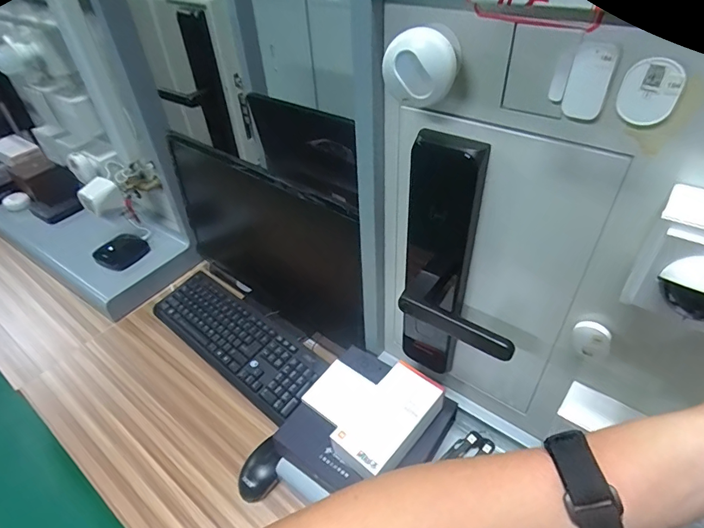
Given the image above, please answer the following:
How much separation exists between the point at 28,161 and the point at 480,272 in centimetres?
147.9

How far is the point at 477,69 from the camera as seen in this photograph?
1.281 feet

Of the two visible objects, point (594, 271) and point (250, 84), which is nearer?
point (594, 271)

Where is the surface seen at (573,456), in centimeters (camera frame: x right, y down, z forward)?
(12.7, 11.0, 24.5)

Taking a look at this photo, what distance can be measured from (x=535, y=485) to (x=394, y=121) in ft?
1.220

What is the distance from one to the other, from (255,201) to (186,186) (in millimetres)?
173

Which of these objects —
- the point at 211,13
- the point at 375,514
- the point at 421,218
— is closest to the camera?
the point at 375,514

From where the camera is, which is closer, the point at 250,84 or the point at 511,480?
the point at 511,480

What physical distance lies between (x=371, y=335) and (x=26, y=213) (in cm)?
118.2

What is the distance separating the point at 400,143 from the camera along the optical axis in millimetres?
490

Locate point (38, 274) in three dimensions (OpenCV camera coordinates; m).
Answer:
(-0.859, 0.029, 1.170)

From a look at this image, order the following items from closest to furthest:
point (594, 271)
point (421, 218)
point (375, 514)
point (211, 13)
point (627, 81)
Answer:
point (375, 514) < point (627, 81) < point (594, 271) < point (421, 218) < point (211, 13)

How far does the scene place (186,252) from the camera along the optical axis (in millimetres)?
1072

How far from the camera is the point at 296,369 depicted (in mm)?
811

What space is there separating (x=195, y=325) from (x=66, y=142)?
77.8 centimetres

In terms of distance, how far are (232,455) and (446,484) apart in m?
0.735

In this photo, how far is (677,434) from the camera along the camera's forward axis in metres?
0.243

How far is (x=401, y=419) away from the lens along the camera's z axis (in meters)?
0.574

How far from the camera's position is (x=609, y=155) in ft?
1.179

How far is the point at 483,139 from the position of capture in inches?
16.51

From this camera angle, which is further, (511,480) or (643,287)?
(643,287)

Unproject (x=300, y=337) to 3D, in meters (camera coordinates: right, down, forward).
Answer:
(-0.109, 0.154, 0.895)

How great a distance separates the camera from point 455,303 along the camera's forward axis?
549 millimetres
